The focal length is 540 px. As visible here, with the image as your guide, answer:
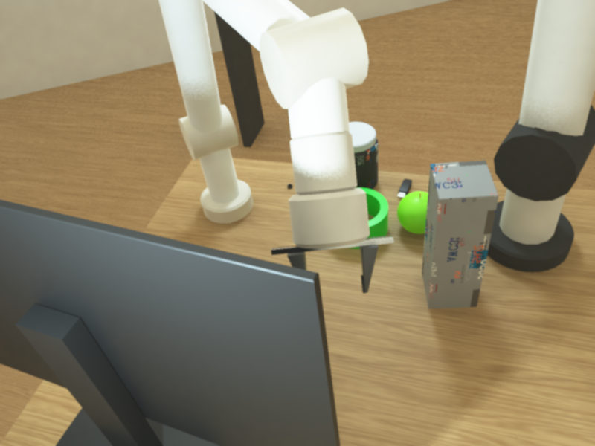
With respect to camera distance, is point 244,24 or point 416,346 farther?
point 416,346

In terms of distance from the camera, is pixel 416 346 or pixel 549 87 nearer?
pixel 549 87

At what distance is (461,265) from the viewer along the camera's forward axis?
28.38 inches

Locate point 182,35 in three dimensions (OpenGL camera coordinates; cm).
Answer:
(-15.0, 24.6, -70.1)

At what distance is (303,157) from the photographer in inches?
18.96

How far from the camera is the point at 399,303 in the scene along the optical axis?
2.631 feet

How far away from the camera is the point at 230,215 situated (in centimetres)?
95.5

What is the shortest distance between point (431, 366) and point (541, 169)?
29.8 centimetres

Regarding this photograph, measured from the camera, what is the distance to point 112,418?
1.903ft

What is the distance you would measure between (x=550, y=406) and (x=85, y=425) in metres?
0.596

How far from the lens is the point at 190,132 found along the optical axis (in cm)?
84.5

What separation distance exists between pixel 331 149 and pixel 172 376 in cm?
25.8

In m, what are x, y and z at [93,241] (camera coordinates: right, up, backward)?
(-0.146, -0.014, -0.383)

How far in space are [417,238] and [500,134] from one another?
6.046 feet

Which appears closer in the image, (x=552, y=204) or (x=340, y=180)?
(x=340, y=180)

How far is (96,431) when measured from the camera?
2.284 feet

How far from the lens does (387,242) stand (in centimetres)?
50.3
